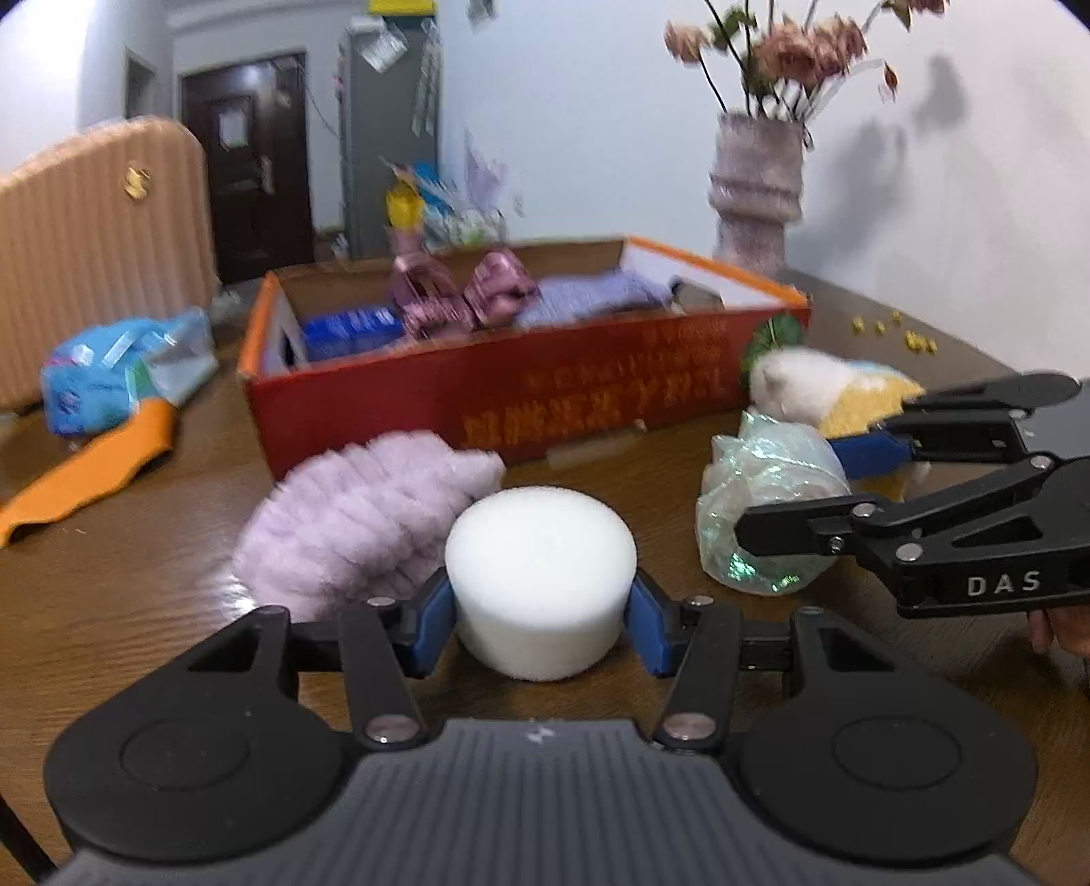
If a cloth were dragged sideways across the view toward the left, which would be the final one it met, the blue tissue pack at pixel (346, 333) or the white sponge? the blue tissue pack
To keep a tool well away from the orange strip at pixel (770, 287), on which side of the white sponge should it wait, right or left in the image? left
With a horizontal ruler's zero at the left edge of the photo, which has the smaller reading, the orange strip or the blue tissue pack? the blue tissue pack
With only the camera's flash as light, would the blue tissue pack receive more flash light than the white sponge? no
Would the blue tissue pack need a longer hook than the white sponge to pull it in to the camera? yes
